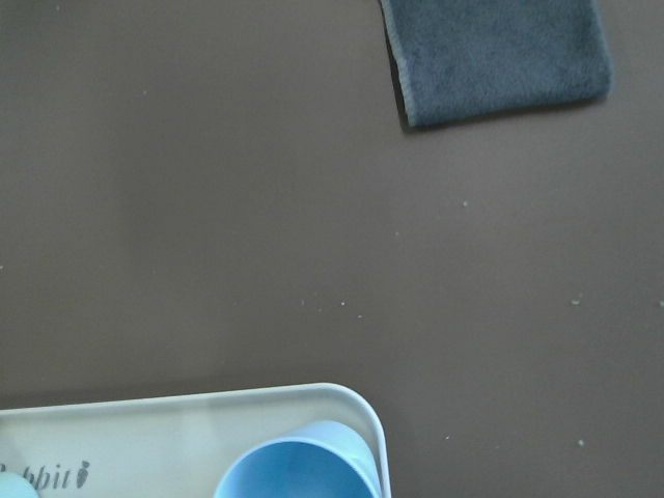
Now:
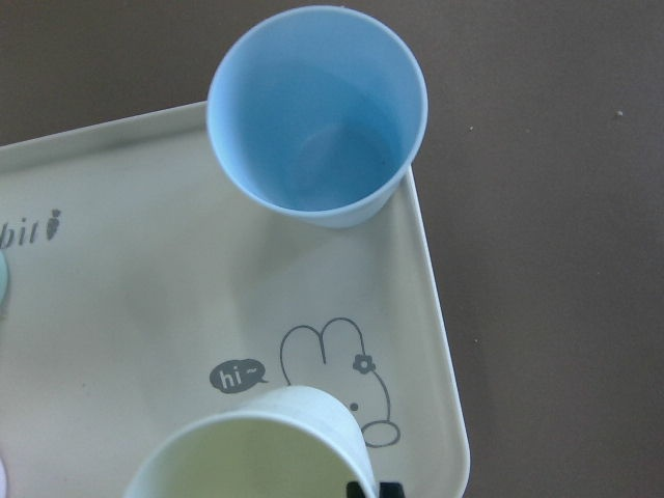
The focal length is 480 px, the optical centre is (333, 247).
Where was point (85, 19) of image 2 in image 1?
[120, 284]
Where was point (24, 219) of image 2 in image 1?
[58, 465]
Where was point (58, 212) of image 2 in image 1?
[87, 463]
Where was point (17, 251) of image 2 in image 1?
[51, 493]
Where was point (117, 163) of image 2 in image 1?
[140, 426]
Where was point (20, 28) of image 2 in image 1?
[63, 283]
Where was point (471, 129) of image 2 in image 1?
[447, 442]
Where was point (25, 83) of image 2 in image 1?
[65, 336]
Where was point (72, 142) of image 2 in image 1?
[102, 406]
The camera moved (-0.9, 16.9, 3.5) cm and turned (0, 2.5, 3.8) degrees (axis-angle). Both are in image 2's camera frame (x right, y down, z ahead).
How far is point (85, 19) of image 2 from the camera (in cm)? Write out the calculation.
In image 1: (120, 284)
Lens distortion: small
With the camera's turn undone = (120, 284) rotated by (0, -2.5, -3.8) degrees = (97, 300)
Disparity in y = 300 - 19 = 281 px
Pixels from centre = 300 - 247 = 53 px
Depth = (focal length · move down - pixels from centre · move ahead) / disparity = (480 · 16.9 - 53 · 3.5) / 281 = (8112 - 185.5) / 281 = 7926.5 / 281 = 28.2 cm
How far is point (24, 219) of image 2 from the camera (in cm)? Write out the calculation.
In image 1: (58, 465)
Lens distortion: small
With the camera's turn undone = (58, 465) rotated by (0, -2.5, -3.8) degrees = (45, 490)
Disparity in y = 490 - 219 = 271 px
Pixels from centre = 490 - 247 = 243 px
Depth = (focal length · move down - pixels from centre · move ahead) / disparity = (480 · 16.9 - 243 · 3.5) / 271 = (8112 - 850.5) / 271 = 7261.5 / 271 = 26.8 cm
